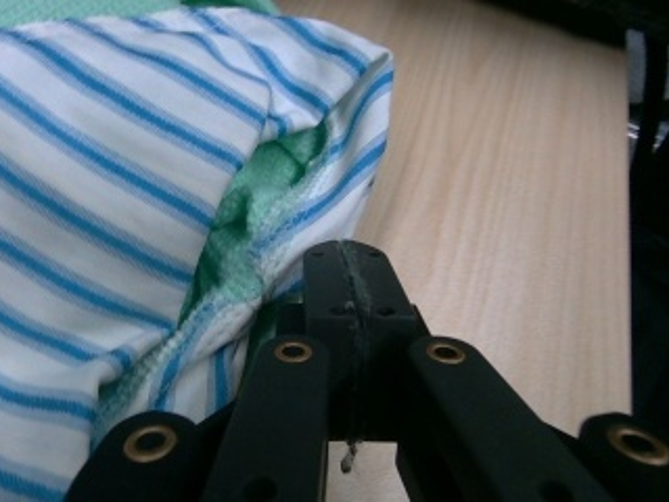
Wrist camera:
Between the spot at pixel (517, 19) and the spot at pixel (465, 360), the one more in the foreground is the spot at pixel (465, 360).
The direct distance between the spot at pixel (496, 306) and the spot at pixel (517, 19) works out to 14 centimetres.
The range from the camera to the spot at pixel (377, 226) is 15 centimetres.
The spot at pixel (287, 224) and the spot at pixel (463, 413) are 6 centimetres apart.
